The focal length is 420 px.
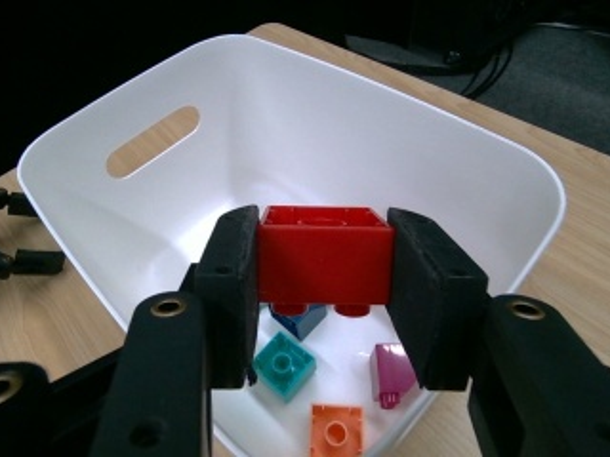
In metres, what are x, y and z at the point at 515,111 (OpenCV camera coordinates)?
(0.684, -0.382, 1.370)

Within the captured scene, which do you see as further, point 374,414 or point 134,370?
point 374,414

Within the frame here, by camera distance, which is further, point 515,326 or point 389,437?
point 389,437

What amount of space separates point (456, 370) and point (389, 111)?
18.8 cm

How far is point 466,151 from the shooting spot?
21.9cm

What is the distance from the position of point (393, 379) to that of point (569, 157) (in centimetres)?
27.9

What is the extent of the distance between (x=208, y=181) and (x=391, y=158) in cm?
17.2

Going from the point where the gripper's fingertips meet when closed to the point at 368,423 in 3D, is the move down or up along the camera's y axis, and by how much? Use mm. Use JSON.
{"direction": "down", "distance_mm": 115}

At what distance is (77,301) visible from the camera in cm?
34.7

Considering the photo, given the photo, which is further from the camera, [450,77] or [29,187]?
[450,77]

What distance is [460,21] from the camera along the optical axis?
4.601 ft

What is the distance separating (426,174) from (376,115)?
0.046 m

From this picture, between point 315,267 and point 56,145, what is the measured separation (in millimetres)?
230

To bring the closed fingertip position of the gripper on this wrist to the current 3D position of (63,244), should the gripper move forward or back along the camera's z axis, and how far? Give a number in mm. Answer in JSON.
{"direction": "forward", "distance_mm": 78}

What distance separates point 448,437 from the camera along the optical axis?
0.256 m

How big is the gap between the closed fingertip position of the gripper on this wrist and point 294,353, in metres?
0.181

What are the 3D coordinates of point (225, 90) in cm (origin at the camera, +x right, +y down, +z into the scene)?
(-6.3, -10.9, 32.5)

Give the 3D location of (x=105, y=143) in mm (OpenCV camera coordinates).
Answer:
(-138, -59, 280)

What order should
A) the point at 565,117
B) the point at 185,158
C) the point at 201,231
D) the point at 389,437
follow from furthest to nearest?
1. the point at 565,117
2. the point at 201,231
3. the point at 185,158
4. the point at 389,437

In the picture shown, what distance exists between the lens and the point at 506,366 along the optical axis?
65 millimetres

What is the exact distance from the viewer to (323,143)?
31.1 cm

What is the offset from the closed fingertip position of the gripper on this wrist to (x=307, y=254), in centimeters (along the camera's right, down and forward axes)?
(-0.4, -0.2, -1.3)

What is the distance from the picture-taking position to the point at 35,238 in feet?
1.308

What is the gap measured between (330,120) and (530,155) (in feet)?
0.444

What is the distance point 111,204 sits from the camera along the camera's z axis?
12.03 inches

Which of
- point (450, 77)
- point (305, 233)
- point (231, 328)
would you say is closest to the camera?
point (231, 328)

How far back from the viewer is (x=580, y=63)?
1476mm
